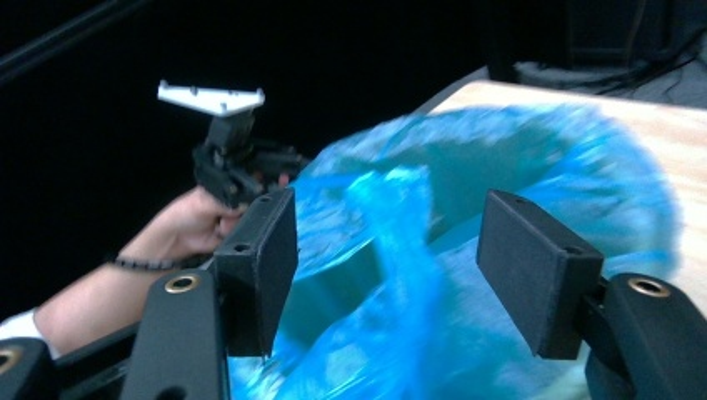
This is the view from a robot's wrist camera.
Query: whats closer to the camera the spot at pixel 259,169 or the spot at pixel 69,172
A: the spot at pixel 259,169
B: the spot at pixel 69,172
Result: A
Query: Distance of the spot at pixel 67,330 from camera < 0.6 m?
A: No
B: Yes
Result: B
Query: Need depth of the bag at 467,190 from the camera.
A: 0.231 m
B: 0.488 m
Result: A
